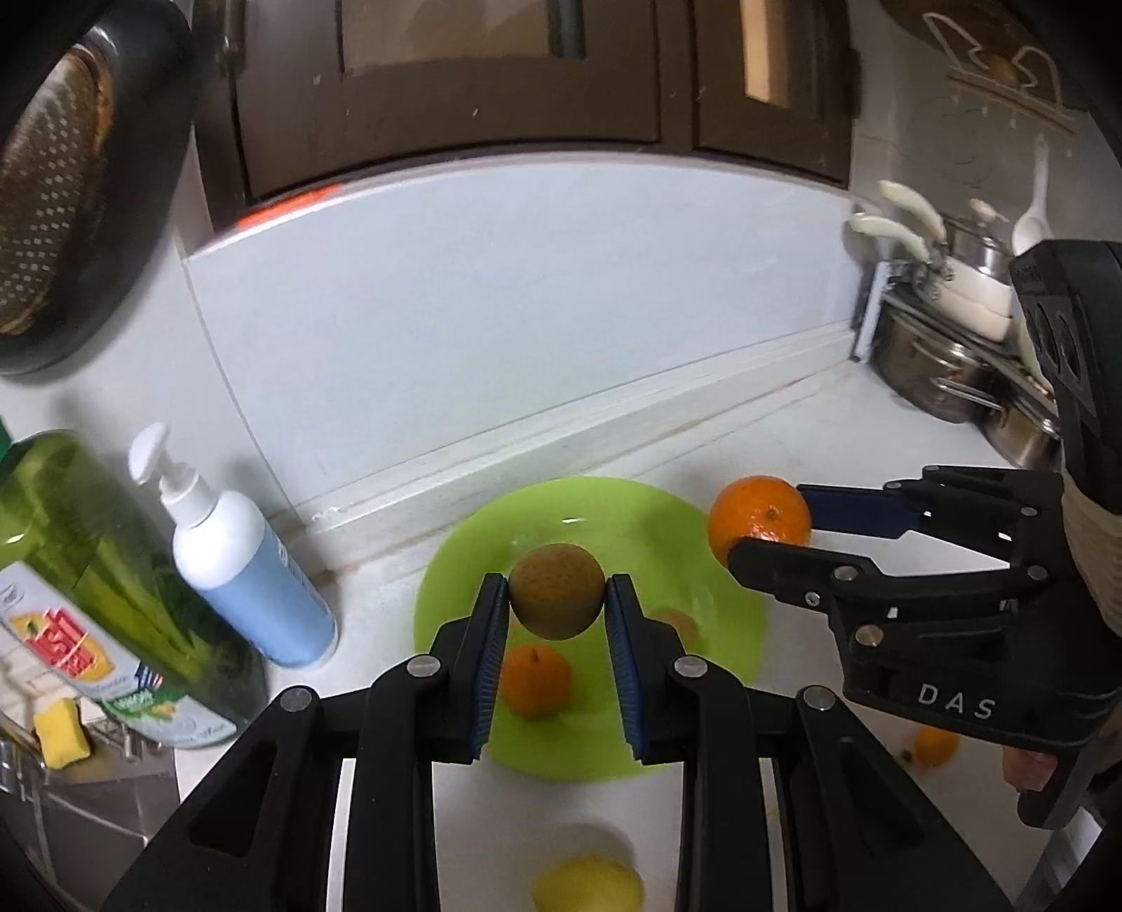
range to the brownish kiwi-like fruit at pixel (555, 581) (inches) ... 4
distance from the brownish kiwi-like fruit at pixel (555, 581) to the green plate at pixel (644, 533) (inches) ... 8
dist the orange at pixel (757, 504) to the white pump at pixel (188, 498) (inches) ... 10
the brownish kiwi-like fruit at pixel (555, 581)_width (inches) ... 1
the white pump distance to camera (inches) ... 6
